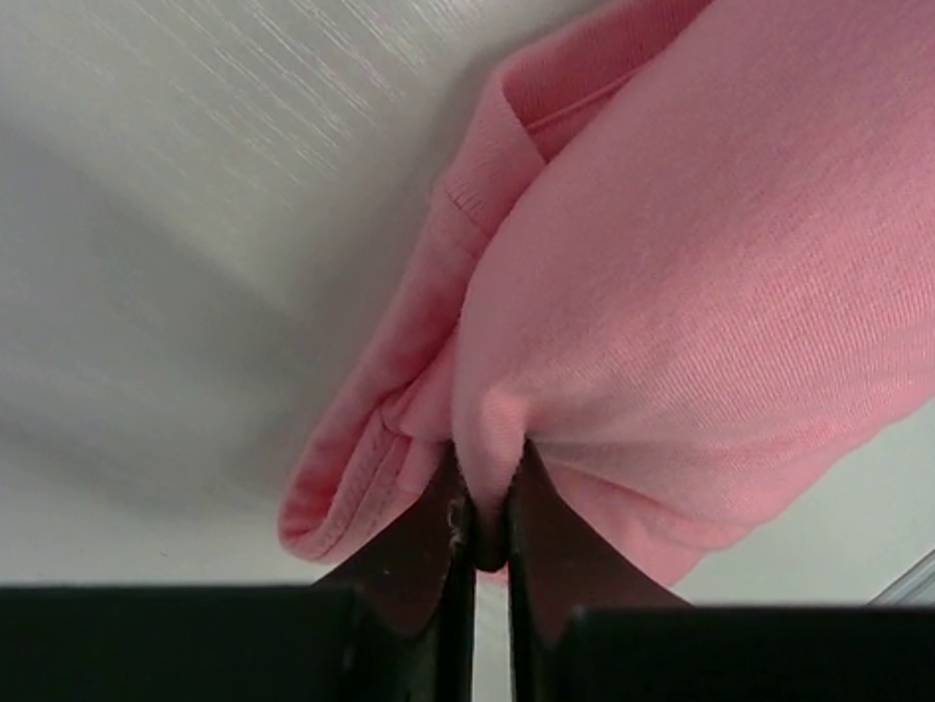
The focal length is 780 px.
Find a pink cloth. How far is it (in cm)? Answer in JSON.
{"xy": [746, 212], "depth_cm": 10.5}
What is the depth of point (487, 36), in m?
0.115
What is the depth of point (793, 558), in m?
0.258
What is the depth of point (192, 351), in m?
0.126
